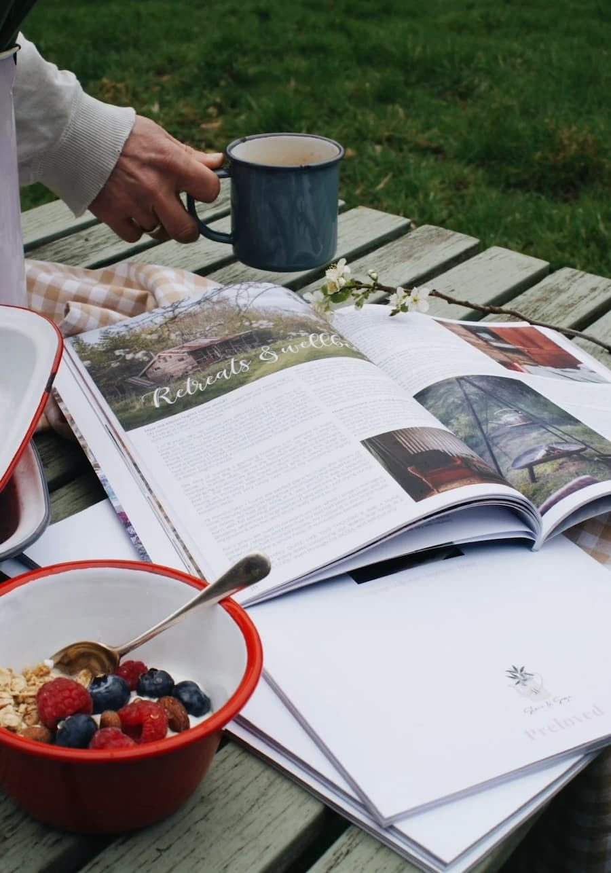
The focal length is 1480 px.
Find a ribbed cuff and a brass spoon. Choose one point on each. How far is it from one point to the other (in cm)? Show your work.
Ribbed cuff: at (87, 152), depth ≈ 107.1 cm
Brass spoon: at (208, 596), depth ≈ 71.0 cm
Gap across the image ≈ 30.4 cm
Depth gap = 107.1 − 71.0 = 36.1 cm
Total distance = √(gap across the image² + depth gap²) = √(30.4² + 36.1²) = 47.2 cm
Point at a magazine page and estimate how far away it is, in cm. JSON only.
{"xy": [269, 430], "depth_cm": 88.4}
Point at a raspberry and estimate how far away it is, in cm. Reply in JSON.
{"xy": [62, 701], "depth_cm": 67.7}
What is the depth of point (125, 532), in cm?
83.9
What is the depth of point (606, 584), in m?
0.817
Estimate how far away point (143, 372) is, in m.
0.947
